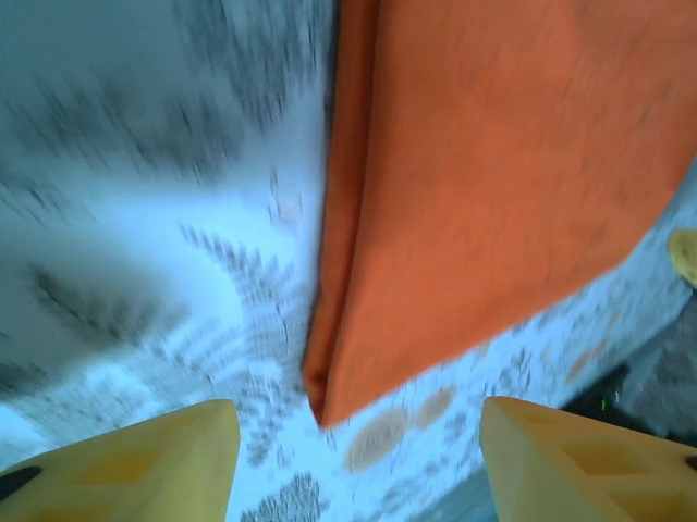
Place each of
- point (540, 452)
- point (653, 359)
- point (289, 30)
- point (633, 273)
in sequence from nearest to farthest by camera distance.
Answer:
point (540, 452), point (289, 30), point (633, 273), point (653, 359)

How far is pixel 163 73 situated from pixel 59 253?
0.133 ft

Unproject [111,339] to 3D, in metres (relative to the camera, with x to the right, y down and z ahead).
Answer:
(-0.055, 0.018, 0.097)

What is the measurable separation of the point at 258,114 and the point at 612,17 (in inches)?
5.30

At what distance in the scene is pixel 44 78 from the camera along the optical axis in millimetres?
69

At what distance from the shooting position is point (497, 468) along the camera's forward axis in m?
0.085

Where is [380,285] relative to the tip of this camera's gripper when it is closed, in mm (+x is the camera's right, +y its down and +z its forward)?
(7, -27, 36)

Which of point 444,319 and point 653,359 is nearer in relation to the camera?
point 444,319

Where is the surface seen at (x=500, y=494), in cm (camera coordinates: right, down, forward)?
(3.0, 4.6, 8.4)

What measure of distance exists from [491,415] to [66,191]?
0.094 metres

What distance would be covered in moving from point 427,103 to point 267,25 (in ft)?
0.146

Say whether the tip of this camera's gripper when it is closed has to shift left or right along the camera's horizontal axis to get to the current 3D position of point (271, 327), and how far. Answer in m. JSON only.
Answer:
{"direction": "left", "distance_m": 0.026}

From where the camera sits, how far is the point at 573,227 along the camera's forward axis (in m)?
0.207

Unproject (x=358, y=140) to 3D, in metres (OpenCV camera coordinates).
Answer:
(0.002, -0.031, 0.109)

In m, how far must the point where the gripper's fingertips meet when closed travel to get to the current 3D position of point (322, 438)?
0.088

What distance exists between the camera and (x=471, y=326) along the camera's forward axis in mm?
183

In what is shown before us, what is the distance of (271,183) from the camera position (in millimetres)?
104

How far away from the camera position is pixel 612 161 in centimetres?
19.8

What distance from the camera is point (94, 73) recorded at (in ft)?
0.239

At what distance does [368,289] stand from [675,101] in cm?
19.5

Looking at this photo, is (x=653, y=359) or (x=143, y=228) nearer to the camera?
(x=143, y=228)

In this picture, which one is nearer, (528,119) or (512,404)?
(512,404)

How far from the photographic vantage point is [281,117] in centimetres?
9.8

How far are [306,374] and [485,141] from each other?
0.096 metres

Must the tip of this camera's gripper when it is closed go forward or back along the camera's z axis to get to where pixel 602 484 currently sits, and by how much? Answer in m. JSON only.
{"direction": "back", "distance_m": 0.036}

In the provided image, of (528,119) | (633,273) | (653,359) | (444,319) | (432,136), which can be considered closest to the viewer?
(432,136)

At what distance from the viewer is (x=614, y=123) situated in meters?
0.182
